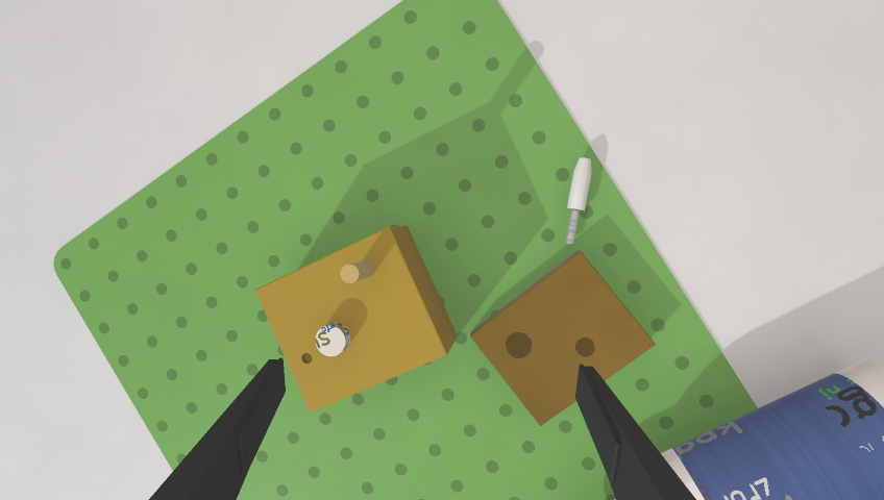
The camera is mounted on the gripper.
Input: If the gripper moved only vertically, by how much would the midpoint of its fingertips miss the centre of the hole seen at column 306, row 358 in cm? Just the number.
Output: 8
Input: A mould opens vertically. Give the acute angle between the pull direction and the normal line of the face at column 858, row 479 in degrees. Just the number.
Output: 6
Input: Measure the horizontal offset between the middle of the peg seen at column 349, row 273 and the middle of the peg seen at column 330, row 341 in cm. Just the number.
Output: 4
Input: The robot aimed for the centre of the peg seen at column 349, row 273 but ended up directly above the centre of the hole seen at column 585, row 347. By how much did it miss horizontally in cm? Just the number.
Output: 11
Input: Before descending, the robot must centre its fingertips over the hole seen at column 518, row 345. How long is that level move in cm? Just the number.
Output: 3
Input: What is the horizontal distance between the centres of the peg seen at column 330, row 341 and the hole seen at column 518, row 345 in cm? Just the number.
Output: 9
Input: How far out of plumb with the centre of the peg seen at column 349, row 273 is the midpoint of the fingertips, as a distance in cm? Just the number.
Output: 5
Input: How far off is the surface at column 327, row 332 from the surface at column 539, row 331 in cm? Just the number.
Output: 10
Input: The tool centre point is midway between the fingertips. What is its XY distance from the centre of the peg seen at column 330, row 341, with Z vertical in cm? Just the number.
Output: 6
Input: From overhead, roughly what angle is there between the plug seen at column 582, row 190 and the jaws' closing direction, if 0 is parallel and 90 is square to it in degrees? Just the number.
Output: 82
